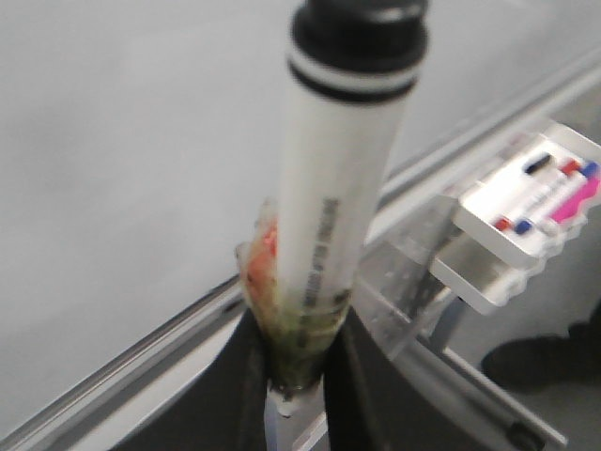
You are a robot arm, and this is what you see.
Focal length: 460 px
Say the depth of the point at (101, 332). approximately 7.0 inches
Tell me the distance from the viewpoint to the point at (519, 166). approximately 20.1 inches
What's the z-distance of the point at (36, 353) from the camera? approximately 6.3 inches
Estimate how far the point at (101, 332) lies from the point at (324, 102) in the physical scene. approximately 6.3 inches
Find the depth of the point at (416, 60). approximately 2.0 inches
